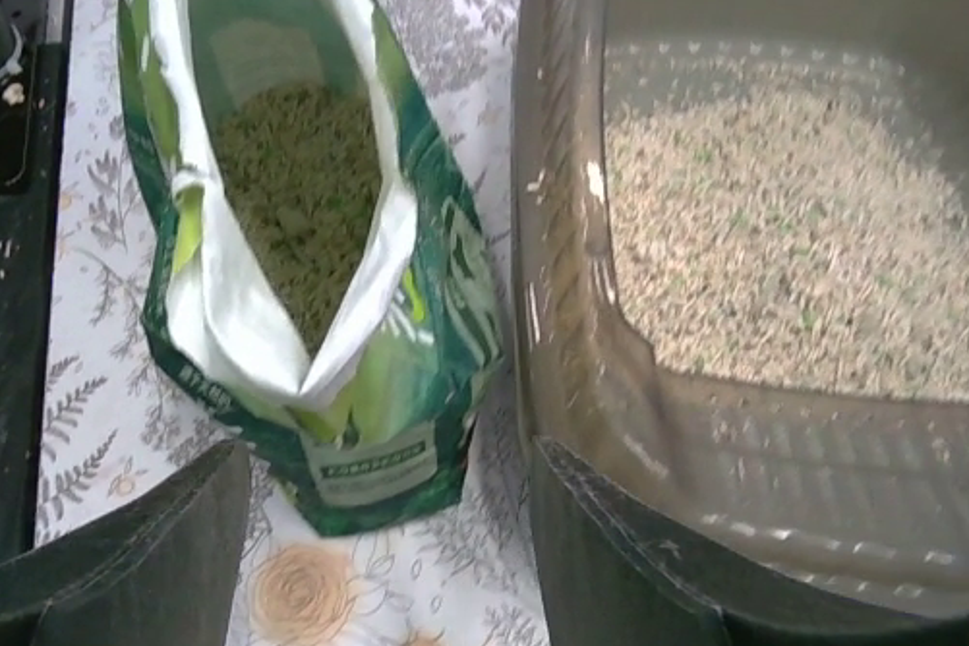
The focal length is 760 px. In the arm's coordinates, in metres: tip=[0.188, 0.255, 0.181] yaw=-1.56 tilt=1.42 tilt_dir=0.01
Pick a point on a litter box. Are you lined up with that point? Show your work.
Litter box: pixel (873, 499)
Going straight down, the gripper lands at: (405, 636)
Error right in the picture ~ 0.145 m
Error up in the picture ~ 0.022 m
Picture right, in the arm's axes = (cos(yaw), sin(yaw)) = (cos(-1.56), sin(-1.56)) = (0.011, -1.000)
Picture up, in the arm's axes = (-sin(yaw), cos(yaw)) = (1.000, 0.011)
Move = error right * picture right + error up * picture up = 0.145 * (0.011, -1.000) + 0.022 * (1.000, 0.011) = (0.024, -0.145) m
Goal = tip + move = (0.188, 0.255) + (0.024, -0.145) = (0.212, 0.110) m
Length of the move = sqrt(0.024**2 + (-0.145)**2) = 0.147 m
Lined up (within 0.02 m)? 0.147 >= 0.02, so no
